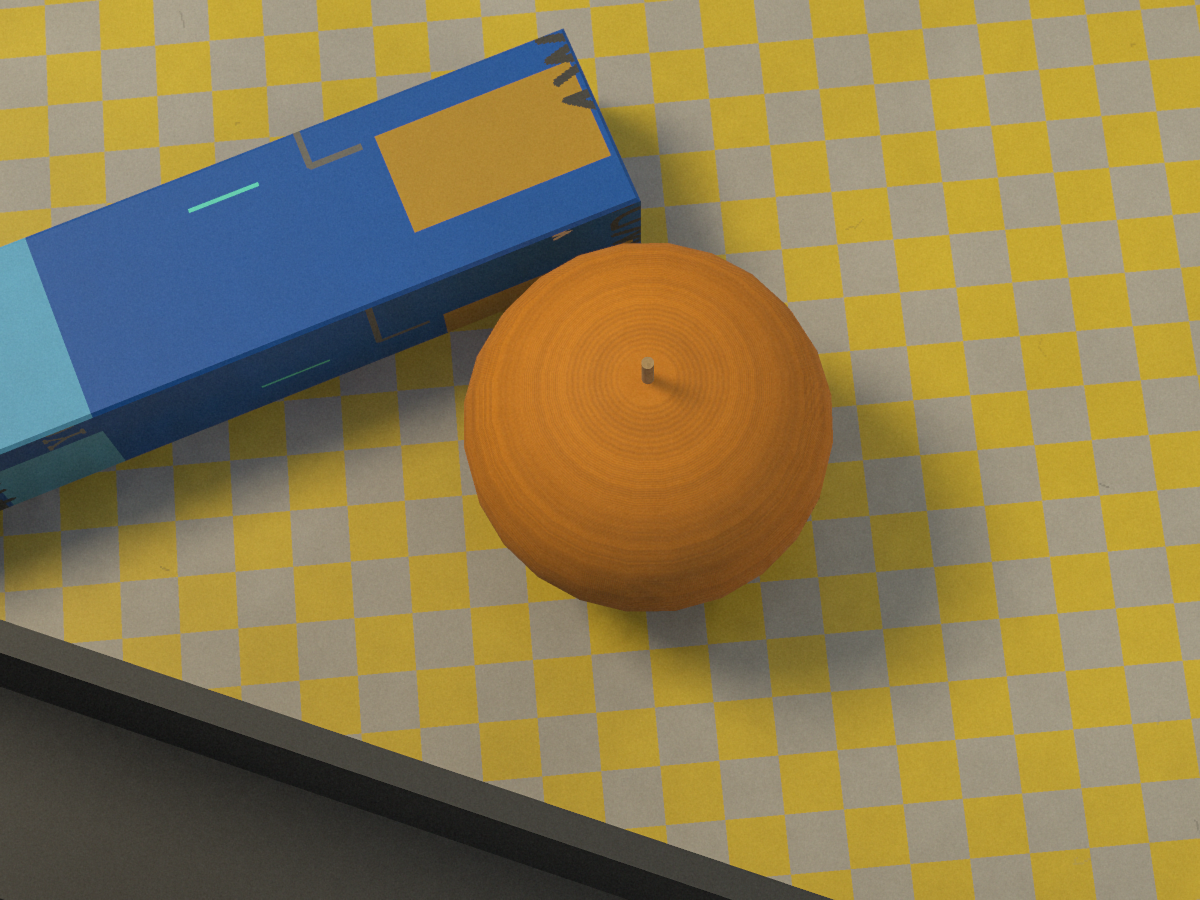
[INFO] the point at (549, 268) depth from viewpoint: 56.8 centimeters
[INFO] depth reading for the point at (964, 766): 55.3 centimeters
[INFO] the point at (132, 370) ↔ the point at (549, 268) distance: 9.5 centimeters
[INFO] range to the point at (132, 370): 54.2 centimeters
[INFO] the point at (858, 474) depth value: 57.1 centimeters
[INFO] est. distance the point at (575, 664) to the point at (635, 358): 8.7 centimeters
